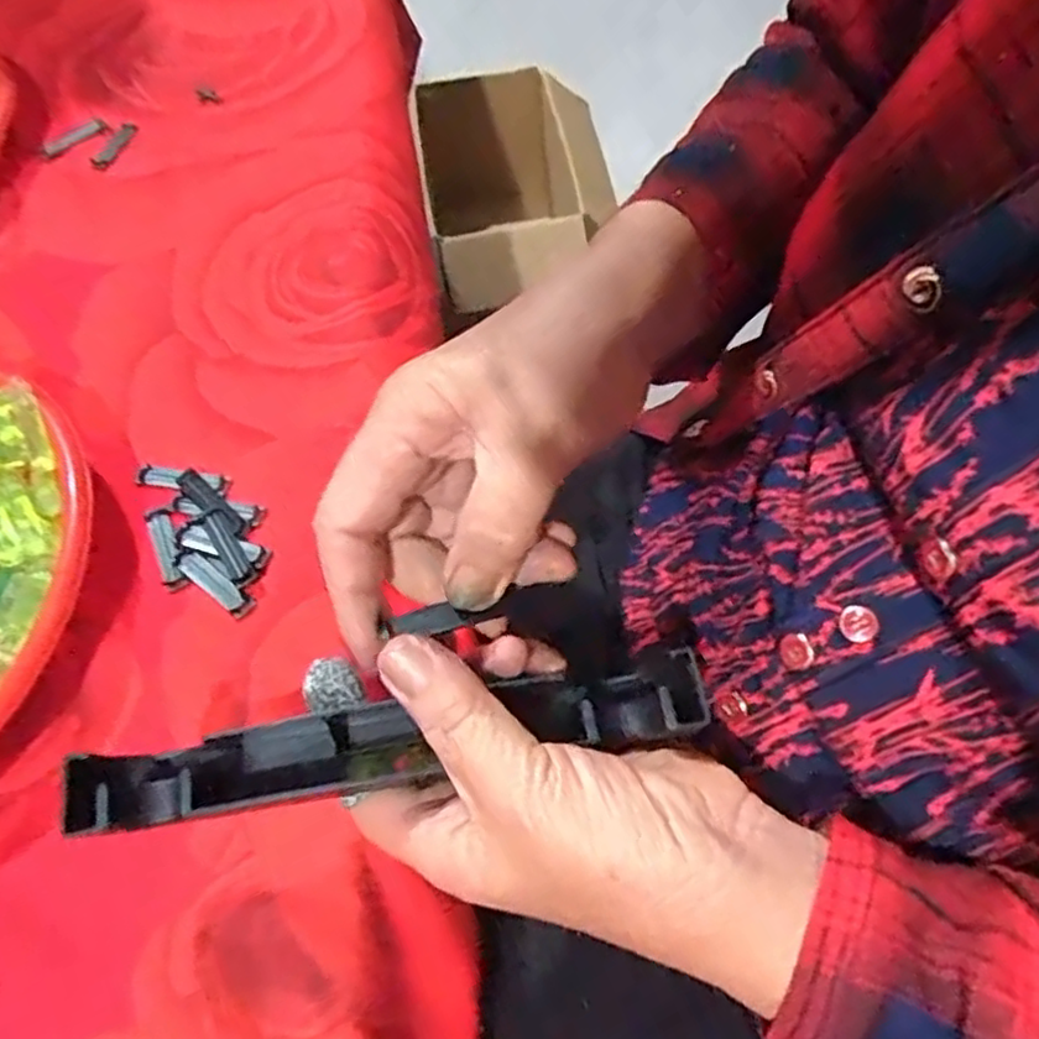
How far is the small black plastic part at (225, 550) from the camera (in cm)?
35.7
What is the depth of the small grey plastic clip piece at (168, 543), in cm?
35.9
